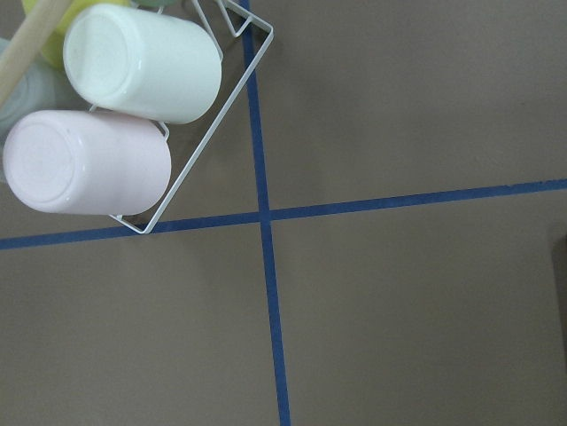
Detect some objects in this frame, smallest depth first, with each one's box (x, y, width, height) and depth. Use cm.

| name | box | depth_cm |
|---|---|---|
| wooden stick | [0, 0, 73, 107] | 22.4 |
| white plastic cup | [4, 111, 167, 104] | 22.9 |
| white plastic cup | [64, 4, 157, 119] | 24.2 |

